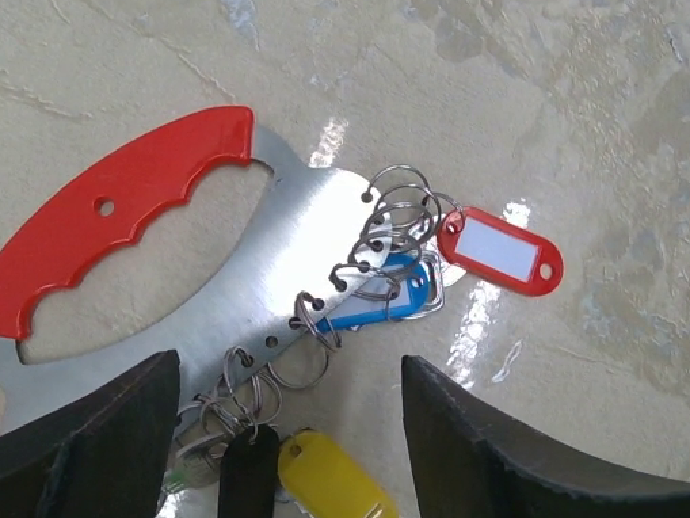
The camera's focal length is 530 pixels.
which is nearer, the bench seen at 580,110 or the keys seen at 336,494
=> the keys
how about the point at 621,256, is it farther than 0.4 meters from the camera
True or false?
=> false
What's the as-the-crow-flies distance from the keys seen at 336,494 to the point at 561,163?
=> approximately 0.146 meters
please estimate depth for the point at 597,435
=> approximately 0.194 meters
What distance separates the point at 644,48 from the bench seen at 580,110?
=> approximately 0.039 meters
please estimate depth for the point at 644,48
=> approximately 0.216 meters
